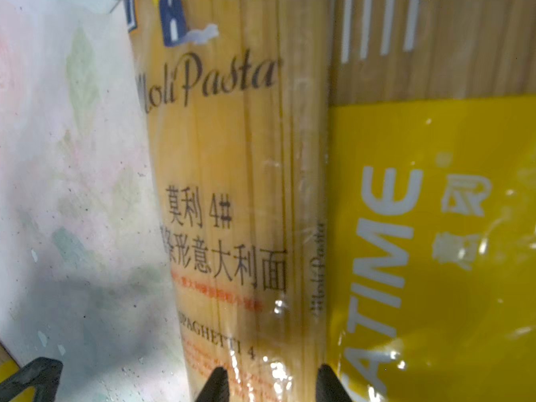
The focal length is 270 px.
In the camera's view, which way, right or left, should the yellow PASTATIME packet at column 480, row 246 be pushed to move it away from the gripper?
right
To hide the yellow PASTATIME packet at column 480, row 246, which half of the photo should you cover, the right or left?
right
